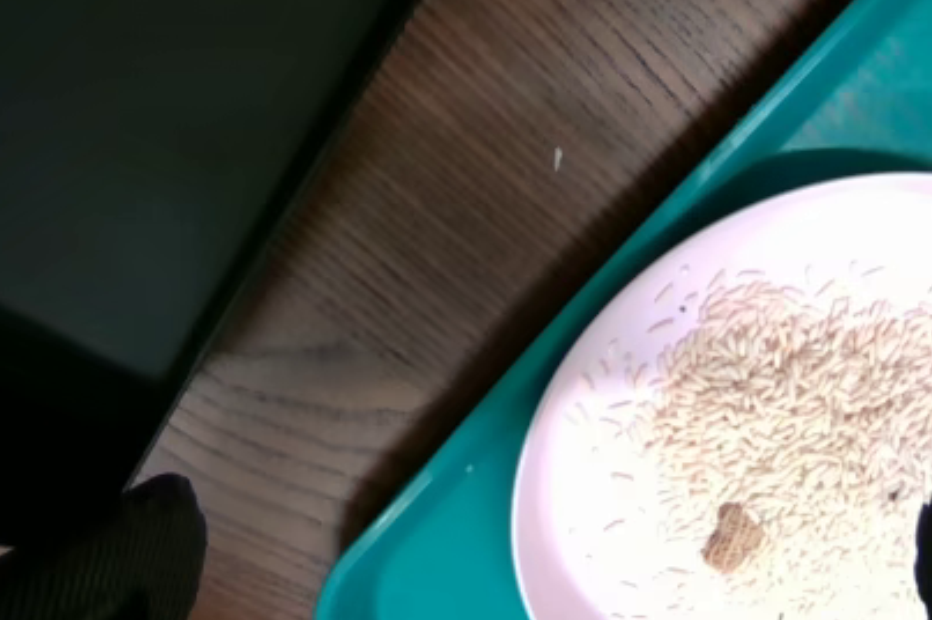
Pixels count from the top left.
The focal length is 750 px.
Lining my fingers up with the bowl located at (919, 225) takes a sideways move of 9 centimetres to the right.
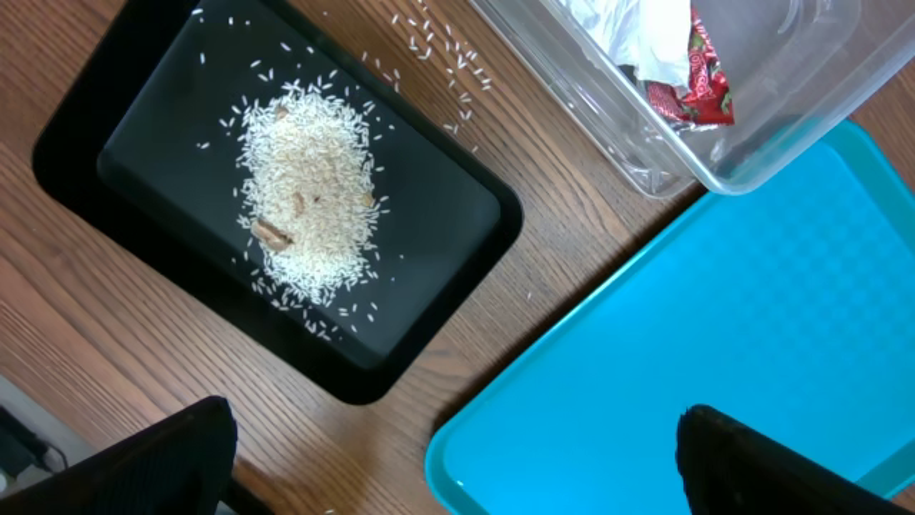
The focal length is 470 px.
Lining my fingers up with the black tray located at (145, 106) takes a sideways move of 22 centimetres to the left.
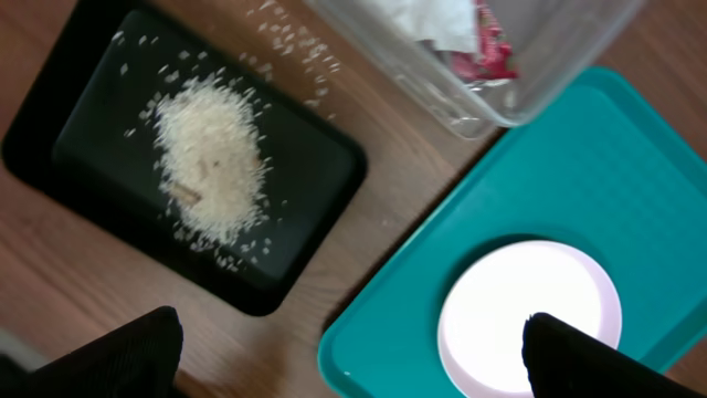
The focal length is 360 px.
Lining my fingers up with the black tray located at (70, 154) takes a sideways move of 27 centimetres to the left.
